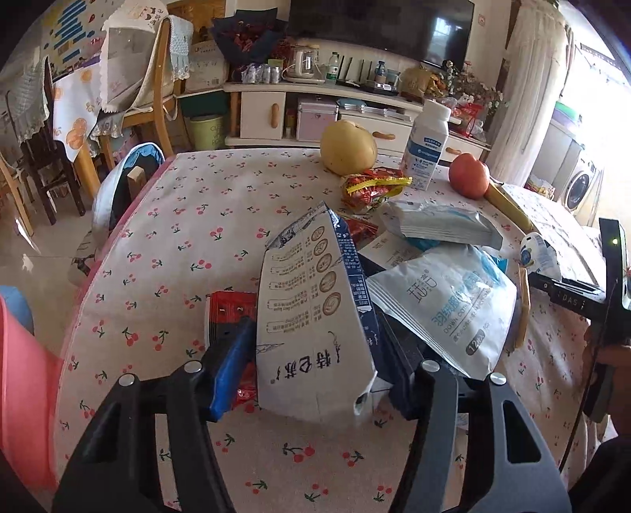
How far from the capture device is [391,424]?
0.121m

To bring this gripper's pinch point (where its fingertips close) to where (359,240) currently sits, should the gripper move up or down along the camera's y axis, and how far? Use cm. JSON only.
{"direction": "up", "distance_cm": 5.0}

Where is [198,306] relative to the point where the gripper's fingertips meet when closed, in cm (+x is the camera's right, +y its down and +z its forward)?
(-8.5, 0.2, 3.6)

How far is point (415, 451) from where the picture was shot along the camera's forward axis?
0.041 m

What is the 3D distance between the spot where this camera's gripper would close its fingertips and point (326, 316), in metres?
0.036

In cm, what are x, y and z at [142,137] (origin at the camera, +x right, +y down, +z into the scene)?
(-125.0, -89.0, 130.1)

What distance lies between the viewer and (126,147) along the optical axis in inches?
44.55

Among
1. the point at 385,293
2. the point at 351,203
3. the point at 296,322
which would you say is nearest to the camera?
the point at 296,322

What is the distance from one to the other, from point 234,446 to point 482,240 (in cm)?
22.7

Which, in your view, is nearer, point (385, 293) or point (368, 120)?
point (385, 293)

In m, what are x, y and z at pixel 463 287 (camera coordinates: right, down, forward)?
(0.095, 0.019, 0.130)

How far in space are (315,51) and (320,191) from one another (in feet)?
4.482

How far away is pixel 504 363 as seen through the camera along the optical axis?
0.149 m

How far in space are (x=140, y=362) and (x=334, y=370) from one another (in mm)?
142

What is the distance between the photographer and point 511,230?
11.32 inches

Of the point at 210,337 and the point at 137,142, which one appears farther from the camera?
the point at 137,142

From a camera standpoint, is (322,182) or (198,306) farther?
(322,182)

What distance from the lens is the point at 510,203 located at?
0.304 metres

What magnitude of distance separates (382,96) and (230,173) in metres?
1.272

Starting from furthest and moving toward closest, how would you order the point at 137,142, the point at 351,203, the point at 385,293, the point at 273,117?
the point at 137,142, the point at 273,117, the point at 351,203, the point at 385,293

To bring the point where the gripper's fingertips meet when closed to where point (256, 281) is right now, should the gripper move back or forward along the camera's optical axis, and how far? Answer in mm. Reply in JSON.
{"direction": "forward", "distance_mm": 59}

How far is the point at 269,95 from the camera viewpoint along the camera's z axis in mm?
1060

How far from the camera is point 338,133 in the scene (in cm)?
28.3

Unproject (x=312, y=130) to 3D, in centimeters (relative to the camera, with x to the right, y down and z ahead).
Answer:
(0.7, -70.2, 120.0)

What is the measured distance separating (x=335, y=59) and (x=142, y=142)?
146.3 centimetres

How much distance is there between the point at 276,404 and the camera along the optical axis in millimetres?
83

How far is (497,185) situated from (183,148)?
1.676 metres
